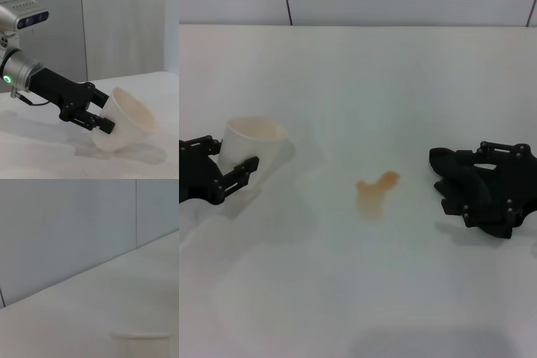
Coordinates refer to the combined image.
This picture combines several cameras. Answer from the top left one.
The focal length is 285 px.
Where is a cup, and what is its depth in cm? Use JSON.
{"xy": [127, 122], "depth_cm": 38.5}
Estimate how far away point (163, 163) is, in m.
0.414
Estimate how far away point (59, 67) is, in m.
1.805
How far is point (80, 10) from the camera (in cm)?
173.6
